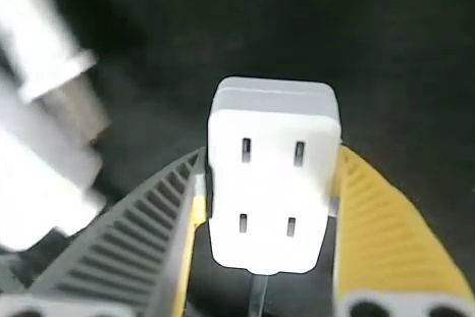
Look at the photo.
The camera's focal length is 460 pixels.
- the white outlet block located at (x=275, y=121) measured width: 30 millimetres
